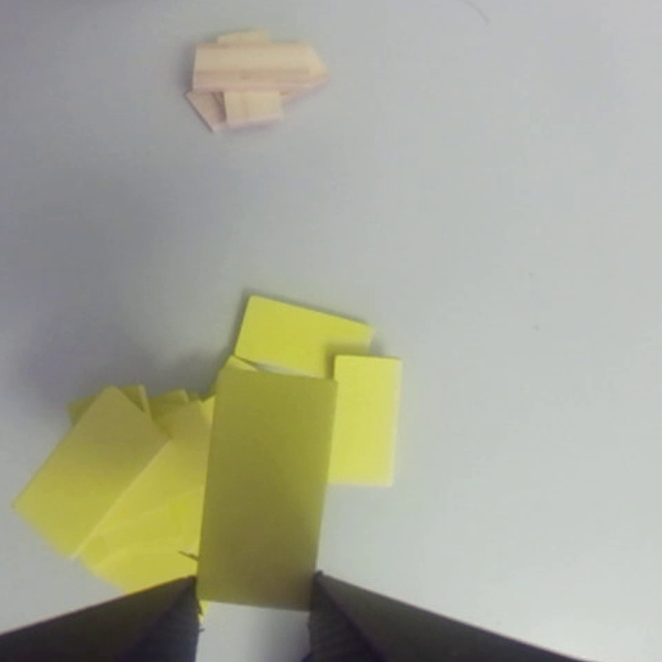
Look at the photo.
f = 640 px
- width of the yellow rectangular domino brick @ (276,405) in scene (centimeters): 2
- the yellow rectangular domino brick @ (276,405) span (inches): 2
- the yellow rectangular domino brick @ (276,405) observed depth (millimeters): 127
